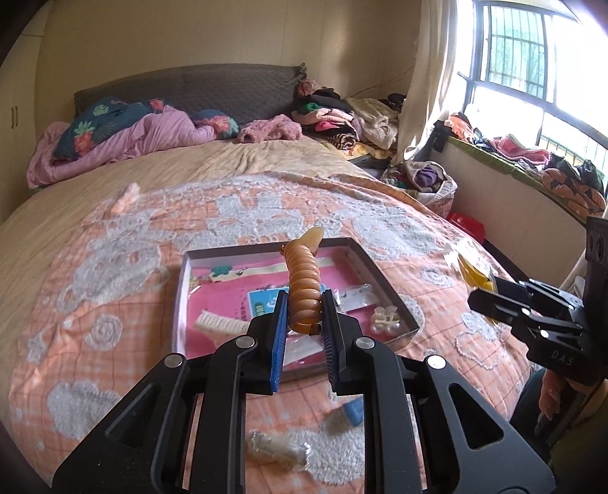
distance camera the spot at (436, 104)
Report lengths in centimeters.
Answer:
134.1 centimeters
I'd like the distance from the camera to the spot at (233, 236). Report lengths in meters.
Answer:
0.466 meters
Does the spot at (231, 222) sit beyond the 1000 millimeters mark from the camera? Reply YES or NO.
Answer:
NO
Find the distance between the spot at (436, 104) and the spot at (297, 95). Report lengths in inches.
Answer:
46.0 inches
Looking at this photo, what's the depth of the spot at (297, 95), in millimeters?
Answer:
1767 millimeters
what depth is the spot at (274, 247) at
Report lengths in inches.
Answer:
15.9 inches
